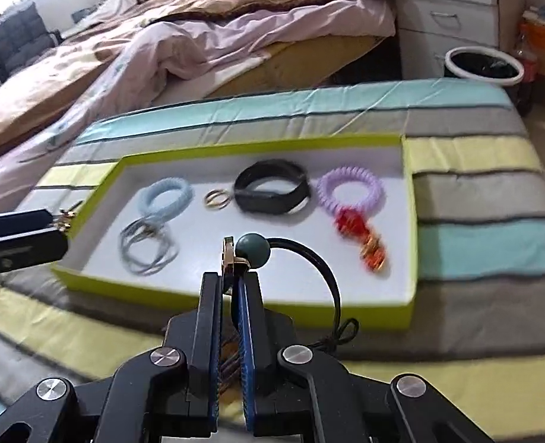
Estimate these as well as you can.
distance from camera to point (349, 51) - 41.7 inches
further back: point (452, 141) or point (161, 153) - Point (161, 153)
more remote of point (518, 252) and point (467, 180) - Point (467, 180)
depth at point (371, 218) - 10.4 inches
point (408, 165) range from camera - 9.9 inches
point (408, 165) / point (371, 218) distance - 1.9 inches
